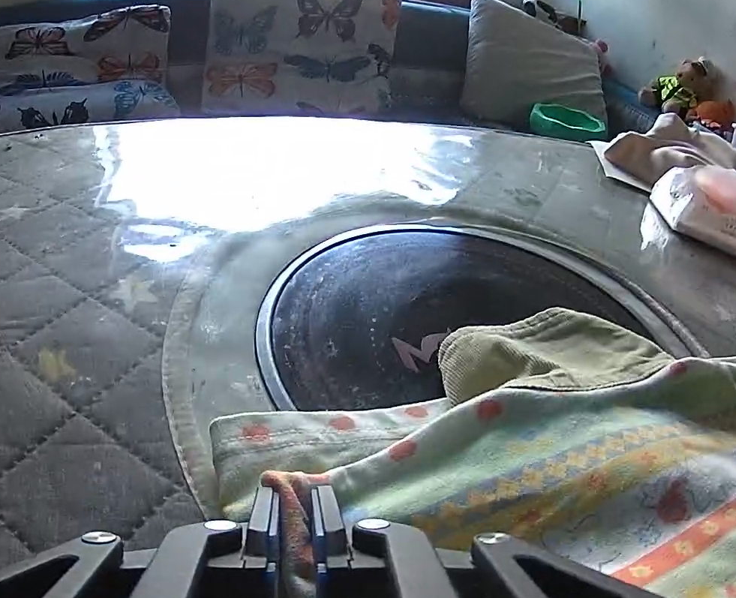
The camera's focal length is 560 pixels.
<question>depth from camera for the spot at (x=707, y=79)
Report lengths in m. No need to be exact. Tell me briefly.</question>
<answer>I'd say 1.7 meters.</answer>
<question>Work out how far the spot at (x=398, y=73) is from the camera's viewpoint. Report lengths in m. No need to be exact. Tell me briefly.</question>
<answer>Somewhere near 1.8 meters.</answer>
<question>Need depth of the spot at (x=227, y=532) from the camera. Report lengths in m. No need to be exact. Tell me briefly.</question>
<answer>Its depth is about 0.1 meters.</answer>
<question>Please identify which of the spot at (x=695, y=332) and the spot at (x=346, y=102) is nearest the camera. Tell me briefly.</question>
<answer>The spot at (x=695, y=332) is in front.</answer>
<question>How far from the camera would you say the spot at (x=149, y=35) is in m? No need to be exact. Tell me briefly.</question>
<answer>About 1.5 meters from the camera.</answer>
